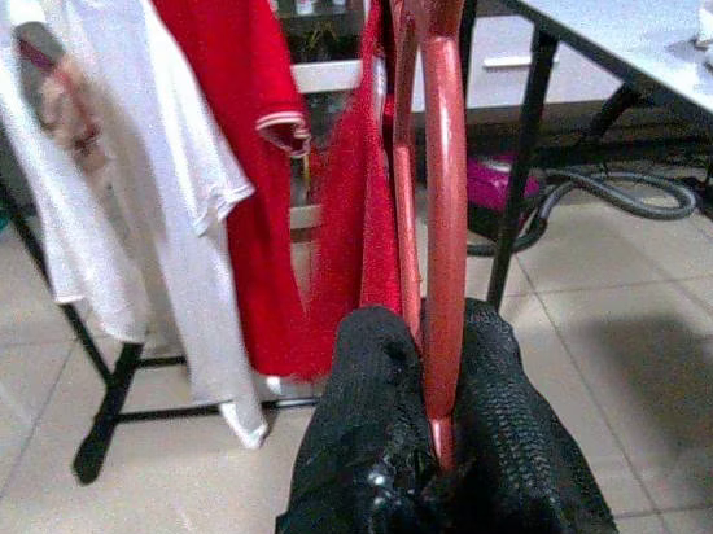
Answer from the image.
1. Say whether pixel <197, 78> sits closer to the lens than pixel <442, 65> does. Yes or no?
no
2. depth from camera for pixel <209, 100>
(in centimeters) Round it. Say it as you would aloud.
fifty-seven centimetres
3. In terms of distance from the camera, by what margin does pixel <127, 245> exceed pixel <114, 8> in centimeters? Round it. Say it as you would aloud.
twenty-five centimetres
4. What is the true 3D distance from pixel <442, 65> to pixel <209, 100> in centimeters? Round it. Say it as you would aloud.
fifty-six centimetres
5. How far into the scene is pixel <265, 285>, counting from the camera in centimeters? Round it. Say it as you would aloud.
seventy-four centimetres
